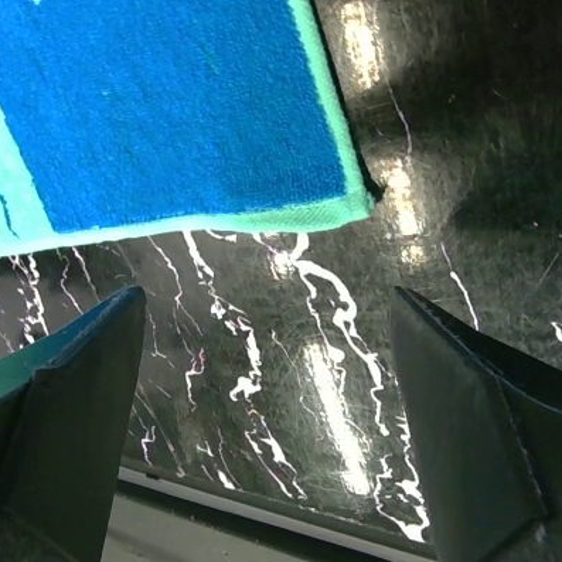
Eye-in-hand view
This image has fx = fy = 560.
The towel at pixel (57, 65) sits on which side of the fingers, left or right? Tell me briefly.
Confirmed: left.
Still short of the towel at pixel (57, 65) after the jaws advance 70 millimeters straight ahead? True or false?
true
